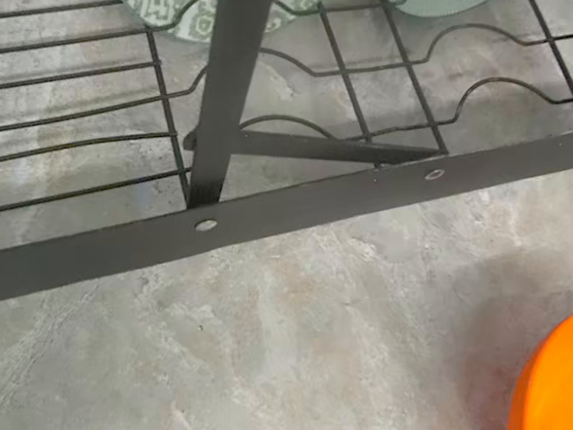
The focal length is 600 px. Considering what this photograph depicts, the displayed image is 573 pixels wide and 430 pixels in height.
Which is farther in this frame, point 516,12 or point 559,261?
point 516,12

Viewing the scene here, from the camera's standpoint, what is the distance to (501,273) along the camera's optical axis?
0.30 metres

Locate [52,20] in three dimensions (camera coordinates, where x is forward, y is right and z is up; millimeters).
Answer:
(298, -119, 93)

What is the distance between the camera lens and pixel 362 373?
27.4 cm

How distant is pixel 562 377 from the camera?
0.826 ft

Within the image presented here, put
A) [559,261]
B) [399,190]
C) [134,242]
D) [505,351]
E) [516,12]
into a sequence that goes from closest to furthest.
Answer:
[134,242] → [399,190] → [505,351] → [559,261] → [516,12]

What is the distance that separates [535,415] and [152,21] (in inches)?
9.05

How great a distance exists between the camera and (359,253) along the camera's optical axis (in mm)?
291

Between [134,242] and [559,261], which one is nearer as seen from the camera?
[134,242]

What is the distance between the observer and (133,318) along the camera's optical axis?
26.2cm

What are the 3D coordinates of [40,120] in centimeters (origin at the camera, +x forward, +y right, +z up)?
(28.0, -11.6, 4.2)

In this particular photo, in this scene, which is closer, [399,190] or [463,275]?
[399,190]

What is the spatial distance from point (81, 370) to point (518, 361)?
198 millimetres

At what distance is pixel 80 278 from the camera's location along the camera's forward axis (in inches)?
9.17

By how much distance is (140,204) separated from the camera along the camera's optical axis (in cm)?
27.7

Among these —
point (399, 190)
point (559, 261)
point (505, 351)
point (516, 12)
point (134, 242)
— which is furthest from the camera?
point (516, 12)

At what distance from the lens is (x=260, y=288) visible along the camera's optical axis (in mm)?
277

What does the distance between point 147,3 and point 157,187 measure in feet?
0.27

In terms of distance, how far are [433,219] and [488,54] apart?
11.0 cm

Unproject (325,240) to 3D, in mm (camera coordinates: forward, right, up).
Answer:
(290, 18, -11)

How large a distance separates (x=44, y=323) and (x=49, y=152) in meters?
0.07

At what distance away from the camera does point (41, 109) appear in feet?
0.93

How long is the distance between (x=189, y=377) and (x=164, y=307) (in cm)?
3.0
